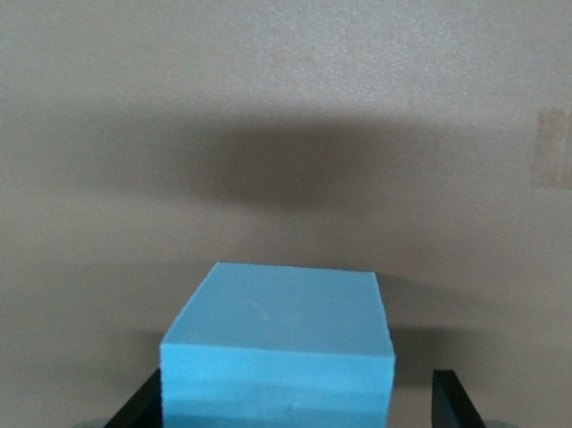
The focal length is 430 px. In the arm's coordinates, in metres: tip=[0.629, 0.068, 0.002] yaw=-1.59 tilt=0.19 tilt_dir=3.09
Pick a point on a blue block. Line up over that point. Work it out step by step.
Blue block: at (278, 357)
Where the gripper would land: (309, 362)
Gap right in the image ≈ -0.003 m
Gap up in the image ≈ 0.041 m
Image right, in the arm's axes = (cos(yaw), sin(yaw)) = (cos(-1.59), sin(-1.59)) = (-0.019, -1.000)
Image up, in the arm's axes = (-sin(yaw), cos(yaw)) = (1.000, -0.019)
Move = gap right · image right + gap up · image up = -0.003 · (-0.019, -1.000) + 0.041 · (1.000, -0.019) = (0.041, 0.002) m
New position = tip + move = (0.629, 0.068) + (0.041, 0.002) = (0.670, 0.070) m
Length of the move = √(0.041² + 0.002²) = 0.041 m
Lined up before the move (within 0.02 m)? 0.041 ≥ 0.02, so no
